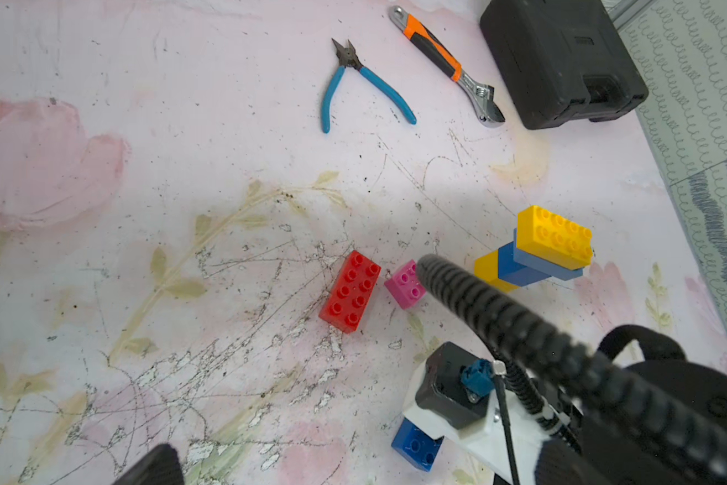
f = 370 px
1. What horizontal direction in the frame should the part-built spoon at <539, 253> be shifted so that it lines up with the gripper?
left
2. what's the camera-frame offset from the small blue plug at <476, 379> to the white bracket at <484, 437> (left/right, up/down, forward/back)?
right by 0.1 inches, down by 1.1 inches and back by 0.3 inches
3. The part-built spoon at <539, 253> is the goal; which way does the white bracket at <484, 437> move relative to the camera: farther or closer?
farther
